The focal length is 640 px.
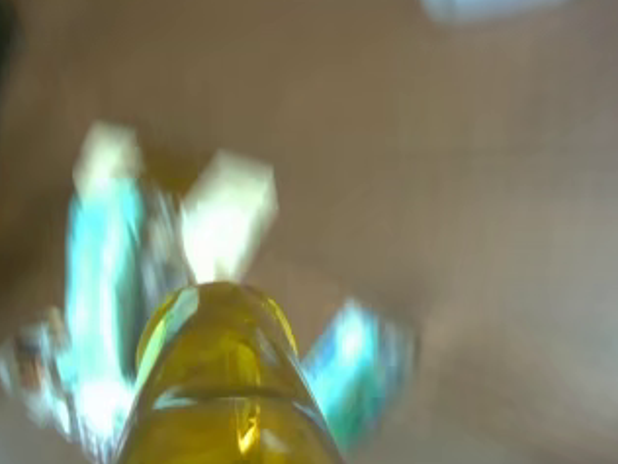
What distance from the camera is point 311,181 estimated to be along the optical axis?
44.1cm

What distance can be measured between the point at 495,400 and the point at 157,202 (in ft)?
0.93

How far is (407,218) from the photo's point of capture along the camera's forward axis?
40.1cm

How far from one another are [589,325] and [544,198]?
7.4 centimetres

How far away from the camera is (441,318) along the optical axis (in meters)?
0.37

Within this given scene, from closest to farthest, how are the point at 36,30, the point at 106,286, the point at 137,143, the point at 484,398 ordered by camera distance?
the point at 484,398 < the point at 106,286 < the point at 137,143 < the point at 36,30

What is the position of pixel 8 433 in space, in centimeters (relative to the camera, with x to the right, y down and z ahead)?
(-25.6, 17.2, 51.0)

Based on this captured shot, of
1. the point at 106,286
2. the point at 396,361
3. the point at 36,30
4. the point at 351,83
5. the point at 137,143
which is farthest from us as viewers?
the point at 36,30

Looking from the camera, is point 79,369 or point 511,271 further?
point 79,369

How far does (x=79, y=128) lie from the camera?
572mm

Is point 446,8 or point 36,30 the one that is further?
point 36,30

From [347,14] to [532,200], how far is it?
19.5cm

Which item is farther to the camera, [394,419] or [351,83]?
[351,83]

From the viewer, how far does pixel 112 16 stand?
1.938ft

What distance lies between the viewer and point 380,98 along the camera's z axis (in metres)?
0.43

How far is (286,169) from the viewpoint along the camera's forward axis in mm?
453

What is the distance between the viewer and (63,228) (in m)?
0.55

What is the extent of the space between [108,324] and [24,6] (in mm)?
433

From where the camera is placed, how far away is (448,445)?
0.35 meters

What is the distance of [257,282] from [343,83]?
151 millimetres

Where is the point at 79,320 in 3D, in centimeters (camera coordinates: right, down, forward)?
(-16.2, 6.2, 43.2)

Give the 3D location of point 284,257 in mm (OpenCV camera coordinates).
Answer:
(-17, 18, 434)
